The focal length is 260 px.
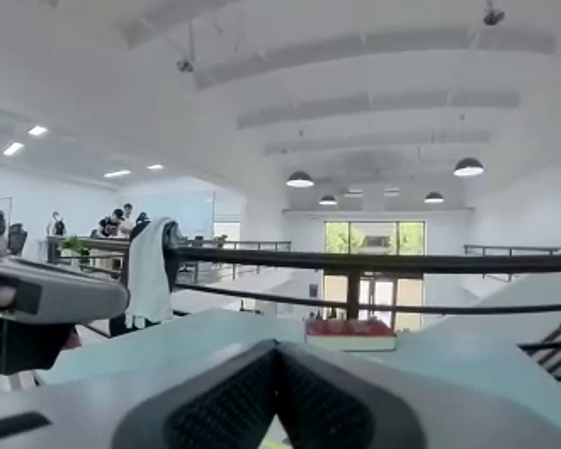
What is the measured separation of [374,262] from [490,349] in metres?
0.559

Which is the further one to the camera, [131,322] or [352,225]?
[352,225]

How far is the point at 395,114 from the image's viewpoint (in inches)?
176.56

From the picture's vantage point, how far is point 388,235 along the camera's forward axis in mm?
5947

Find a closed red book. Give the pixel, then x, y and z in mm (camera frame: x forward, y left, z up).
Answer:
(351,335), at (719, -208, -335)

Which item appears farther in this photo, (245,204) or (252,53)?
(245,204)

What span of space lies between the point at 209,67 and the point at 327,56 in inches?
71.18

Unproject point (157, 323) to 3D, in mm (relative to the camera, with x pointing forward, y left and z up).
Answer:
(1060, 553, -446)

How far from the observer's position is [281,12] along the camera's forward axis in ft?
8.380

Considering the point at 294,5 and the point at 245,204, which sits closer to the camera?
the point at 294,5

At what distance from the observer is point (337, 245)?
600.9cm

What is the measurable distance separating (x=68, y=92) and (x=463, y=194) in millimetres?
7787

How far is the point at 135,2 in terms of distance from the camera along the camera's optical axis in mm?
2111

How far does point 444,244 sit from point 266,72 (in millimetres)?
5460

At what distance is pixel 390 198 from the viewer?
6.050m

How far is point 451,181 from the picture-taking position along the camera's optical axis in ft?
18.730

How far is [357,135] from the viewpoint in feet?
17.687

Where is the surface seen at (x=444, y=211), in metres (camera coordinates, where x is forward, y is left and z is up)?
(5.704, -4.080, 0.303)
